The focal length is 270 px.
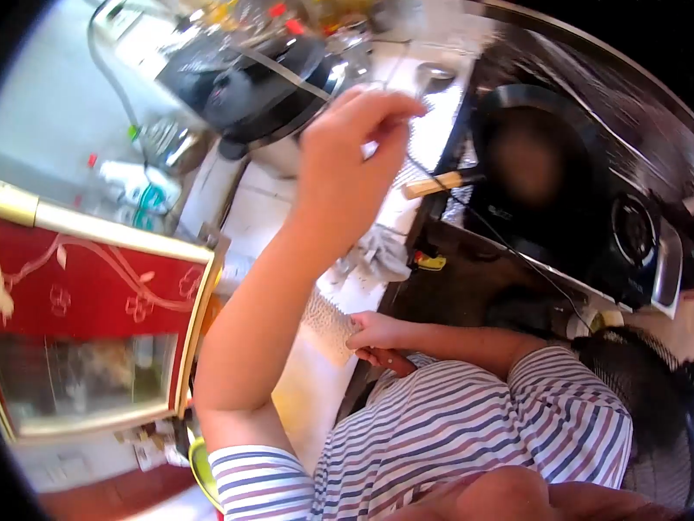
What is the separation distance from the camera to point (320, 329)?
1.477 feet

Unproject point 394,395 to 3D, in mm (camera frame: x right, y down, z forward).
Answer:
(58, 174, 308)

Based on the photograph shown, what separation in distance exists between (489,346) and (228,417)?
0.354 metres

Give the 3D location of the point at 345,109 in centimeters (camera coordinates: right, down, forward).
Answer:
(-0.3, -8.6, 13.5)

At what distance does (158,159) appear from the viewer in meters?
0.493

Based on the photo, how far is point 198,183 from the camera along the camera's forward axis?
1.956 ft

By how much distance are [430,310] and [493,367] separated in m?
1.023

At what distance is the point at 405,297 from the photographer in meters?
1.322

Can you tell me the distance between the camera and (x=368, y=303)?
52.7cm

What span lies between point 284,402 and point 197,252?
364 mm

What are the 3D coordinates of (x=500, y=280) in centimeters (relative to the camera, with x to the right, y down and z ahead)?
(73.9, 9.7, 113.6)

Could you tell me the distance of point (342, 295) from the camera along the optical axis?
0.540 meters

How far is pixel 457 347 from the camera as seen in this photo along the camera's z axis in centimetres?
35.7

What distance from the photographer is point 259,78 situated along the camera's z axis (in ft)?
1.214

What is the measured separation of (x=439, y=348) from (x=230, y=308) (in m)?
0.302

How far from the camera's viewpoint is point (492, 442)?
0.156 metres
